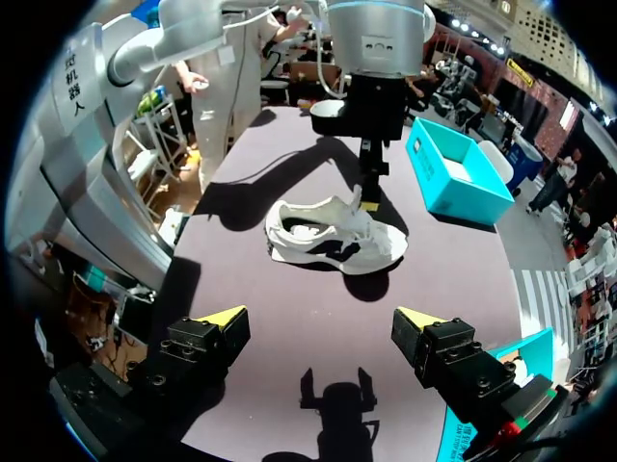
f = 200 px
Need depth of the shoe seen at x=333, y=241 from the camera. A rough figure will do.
I'd say 360 mm.
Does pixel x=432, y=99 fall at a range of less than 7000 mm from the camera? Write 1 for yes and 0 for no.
1
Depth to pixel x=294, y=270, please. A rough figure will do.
That's 404 mm.
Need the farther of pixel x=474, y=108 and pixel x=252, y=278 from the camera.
Pixel x=474, y=108.
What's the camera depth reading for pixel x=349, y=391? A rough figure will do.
Pixel x=349, y=391 sits about 284 mm away.
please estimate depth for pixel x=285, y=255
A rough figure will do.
Roughly 408 mm from the viewpoint.
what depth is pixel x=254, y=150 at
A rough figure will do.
Estimated at 615 mm.
